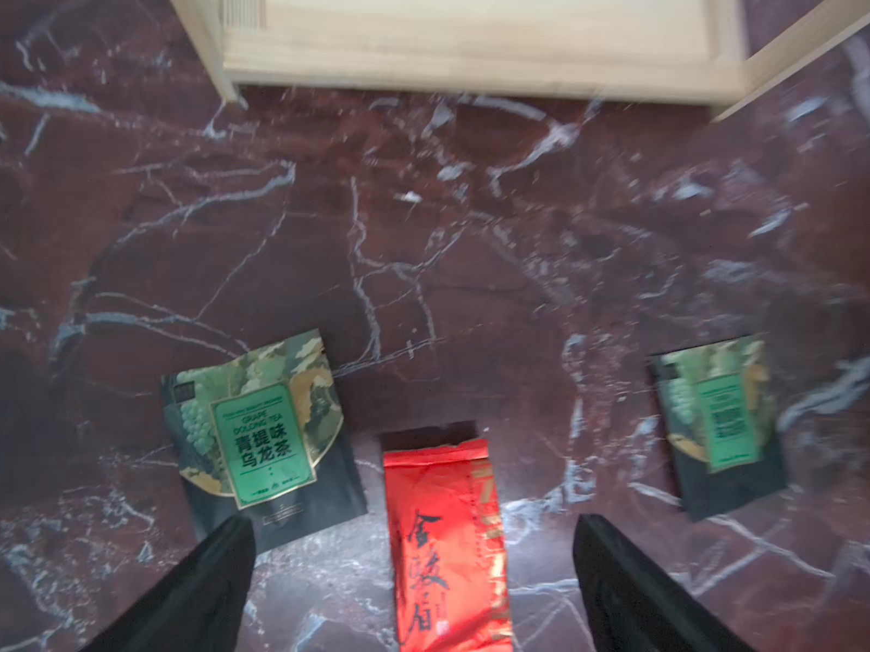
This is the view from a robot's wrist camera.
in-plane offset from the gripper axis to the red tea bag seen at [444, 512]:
Right: 1 in, then down: 3 in.
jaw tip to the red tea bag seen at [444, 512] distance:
4 in.
